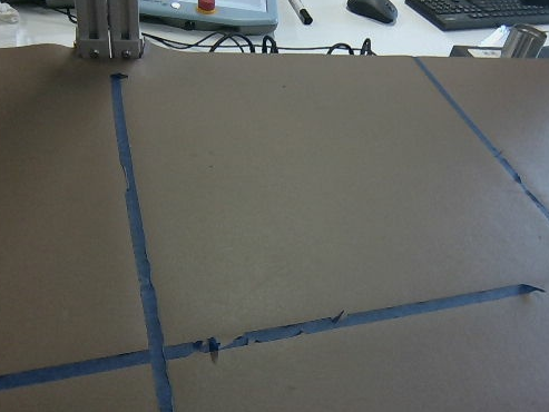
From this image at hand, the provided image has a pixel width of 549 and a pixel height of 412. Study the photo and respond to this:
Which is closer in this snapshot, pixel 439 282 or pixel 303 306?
pixel 303 306

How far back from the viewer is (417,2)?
1131 millimetres

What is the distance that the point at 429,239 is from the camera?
458 millimetres

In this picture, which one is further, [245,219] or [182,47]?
[182,47]

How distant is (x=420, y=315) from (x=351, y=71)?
1.217 feet

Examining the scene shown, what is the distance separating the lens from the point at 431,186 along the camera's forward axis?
51.5 centimetres

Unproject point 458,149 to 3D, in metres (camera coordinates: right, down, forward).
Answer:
(0.205, -0.063, 0.570)

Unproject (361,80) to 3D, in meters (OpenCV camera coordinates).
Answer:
(0.109, -0.157, 0.649)

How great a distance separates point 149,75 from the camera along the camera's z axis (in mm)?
582

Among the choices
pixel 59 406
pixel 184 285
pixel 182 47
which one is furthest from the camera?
pixel 182 47

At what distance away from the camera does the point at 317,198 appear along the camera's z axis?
476 millimetres

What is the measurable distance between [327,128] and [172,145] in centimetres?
16.9

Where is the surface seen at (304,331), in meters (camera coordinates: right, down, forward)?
(0.022, 0.090, 0.369)

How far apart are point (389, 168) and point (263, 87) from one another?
0.179 meters

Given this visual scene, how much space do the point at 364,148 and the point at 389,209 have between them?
9.2 centimetres

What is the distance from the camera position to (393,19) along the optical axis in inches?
41.43

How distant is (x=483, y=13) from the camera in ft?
3.731

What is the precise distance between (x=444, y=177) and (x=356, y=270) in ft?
0.578

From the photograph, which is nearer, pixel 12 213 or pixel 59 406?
pixel 59 406

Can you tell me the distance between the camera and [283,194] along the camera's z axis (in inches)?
18.65

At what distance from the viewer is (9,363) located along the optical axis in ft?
1.060

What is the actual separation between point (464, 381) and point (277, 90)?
379 mm

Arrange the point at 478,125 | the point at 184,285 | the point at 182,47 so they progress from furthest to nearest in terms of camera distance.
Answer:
the point at 182,47, the point at 478,125, the point at 184,285
